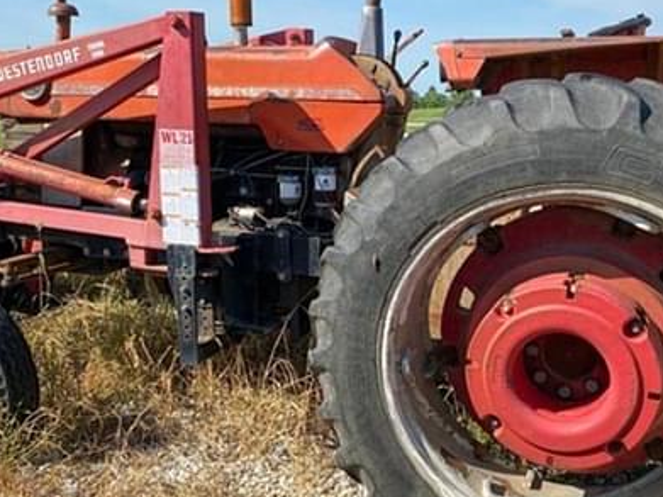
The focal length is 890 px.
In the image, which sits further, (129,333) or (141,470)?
(129,333)

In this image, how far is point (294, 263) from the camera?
3.09 m

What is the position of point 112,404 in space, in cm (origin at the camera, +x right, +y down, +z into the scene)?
(-83, 59, 342)

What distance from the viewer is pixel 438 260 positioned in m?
2.21

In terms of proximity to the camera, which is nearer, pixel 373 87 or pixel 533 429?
pixel 533 429

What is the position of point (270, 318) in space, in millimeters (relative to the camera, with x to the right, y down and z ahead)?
(-224, 256, 3287)

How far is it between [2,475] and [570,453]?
1802mm

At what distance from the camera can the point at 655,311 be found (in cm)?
212

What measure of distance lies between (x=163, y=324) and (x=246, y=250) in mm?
1157

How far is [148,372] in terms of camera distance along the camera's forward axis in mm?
3672

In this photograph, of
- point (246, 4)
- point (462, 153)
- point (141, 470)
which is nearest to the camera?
point (462, 153)

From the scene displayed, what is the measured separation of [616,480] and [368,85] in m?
1.62

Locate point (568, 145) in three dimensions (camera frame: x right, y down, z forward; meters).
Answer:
(0.54, -0.23, 2.01)

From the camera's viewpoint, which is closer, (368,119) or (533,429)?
(533,429)

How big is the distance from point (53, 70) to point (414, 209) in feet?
5.52

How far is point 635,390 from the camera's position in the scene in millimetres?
2076

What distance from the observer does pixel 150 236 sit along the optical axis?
122 inches

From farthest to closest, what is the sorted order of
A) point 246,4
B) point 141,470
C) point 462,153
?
point 246,4 → point 141,470 → point 462,153

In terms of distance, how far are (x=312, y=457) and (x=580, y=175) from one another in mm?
1474

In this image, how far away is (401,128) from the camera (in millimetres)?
3588

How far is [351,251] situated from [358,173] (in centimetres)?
126

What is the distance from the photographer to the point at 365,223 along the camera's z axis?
2.17 metres

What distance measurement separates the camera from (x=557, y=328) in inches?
84.0
